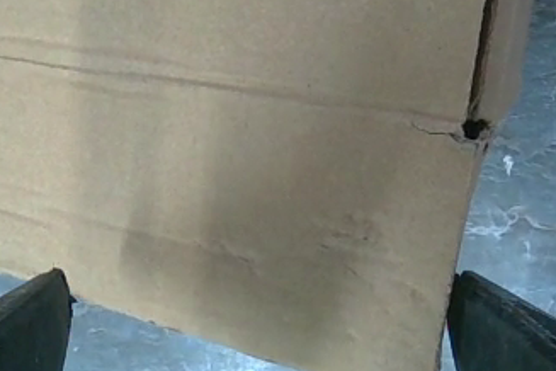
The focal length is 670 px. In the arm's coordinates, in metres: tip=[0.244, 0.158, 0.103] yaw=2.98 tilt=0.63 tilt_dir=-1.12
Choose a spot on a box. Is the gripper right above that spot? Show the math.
Box: pixel (147, 28)
Going straight down, the gripper lands at: (255, 289)
Error right in the image: about -0.028 m
Error up in the image: about 0.055 m
Image right, in the arm's axes = (cos(yaw), sin(yaw)) = (cos(2.98), sin(2.98)) = (-0.987, 0.161)
Image up, in the arm's axes = (-sin(yaw), cos(yaw)) = (-0.161, -0.987)
Move = error right * image right + error up * image up = -0.028 * (-0.987, 0.161) + 0.055 * (-0.161, -0.987) = (0.019, -0.059) m
Target = tip + move = (0.244, 0.158) + (0.019, -0.059) = (0.263, 0.099) m
Length of the move = sqrt(0.019^2 + (-0.059)^2) = 0.062 m
Lined up (within 0.02 m)? 0.062 >= 0.02, so no
